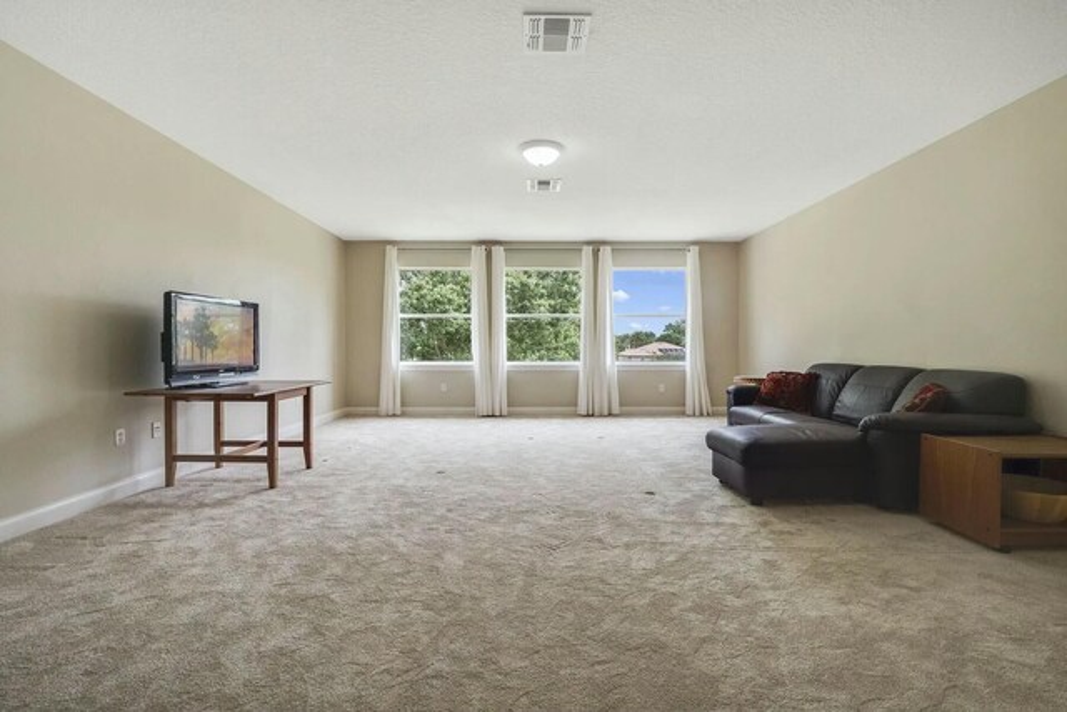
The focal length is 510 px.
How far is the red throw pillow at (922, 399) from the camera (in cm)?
330.7
